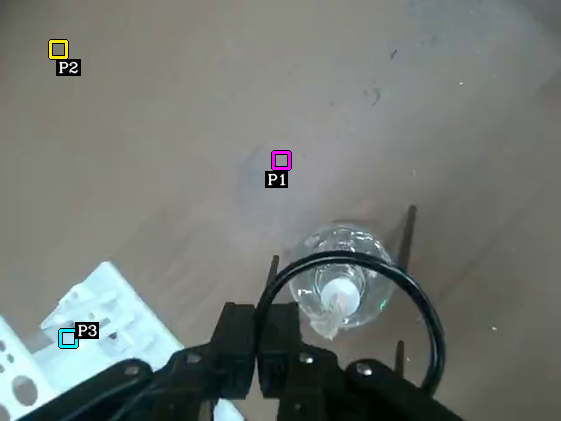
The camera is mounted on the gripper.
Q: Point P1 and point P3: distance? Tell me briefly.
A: Just about 0.255m.
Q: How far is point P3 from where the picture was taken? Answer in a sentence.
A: Point P3 sits about 0.309m away.
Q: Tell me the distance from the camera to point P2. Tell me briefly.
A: 0.323m or so.
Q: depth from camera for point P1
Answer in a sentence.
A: The camera is 0.293m from point P1.
